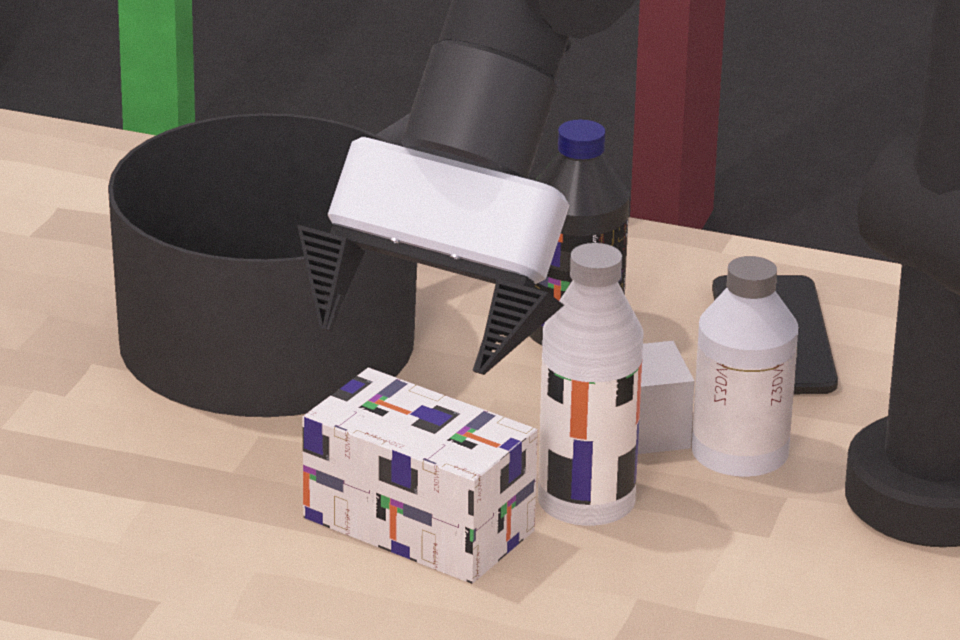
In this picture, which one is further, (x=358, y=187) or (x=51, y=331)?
(x=51, y=331)

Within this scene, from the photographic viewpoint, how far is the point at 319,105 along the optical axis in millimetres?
4075

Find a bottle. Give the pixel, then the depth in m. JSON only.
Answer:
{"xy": [745, 374], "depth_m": 2.114}

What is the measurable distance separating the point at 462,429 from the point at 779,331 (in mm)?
209

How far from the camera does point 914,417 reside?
2.072 meters

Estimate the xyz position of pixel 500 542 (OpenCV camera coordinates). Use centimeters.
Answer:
(1.2, 13.2, 206.0)

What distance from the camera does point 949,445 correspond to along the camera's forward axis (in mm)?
2073

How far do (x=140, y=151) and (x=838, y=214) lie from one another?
171.7 centimetres

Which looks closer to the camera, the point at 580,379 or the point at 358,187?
the point at 358,187

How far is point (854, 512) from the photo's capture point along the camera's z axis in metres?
2.111

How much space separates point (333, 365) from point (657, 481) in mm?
220

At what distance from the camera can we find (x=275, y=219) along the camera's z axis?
7.698ft

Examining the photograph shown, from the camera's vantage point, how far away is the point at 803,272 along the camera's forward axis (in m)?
2.373

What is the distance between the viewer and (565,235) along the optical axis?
7.323ft

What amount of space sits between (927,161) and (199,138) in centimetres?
54.0

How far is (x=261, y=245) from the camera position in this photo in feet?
7.728

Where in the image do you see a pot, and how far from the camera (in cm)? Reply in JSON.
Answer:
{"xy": [247, 307], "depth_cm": 215.7}

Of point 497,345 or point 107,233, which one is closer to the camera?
point 497,345

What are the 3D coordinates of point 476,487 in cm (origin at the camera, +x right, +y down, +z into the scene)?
(-0.2, 9.7, 201.2)
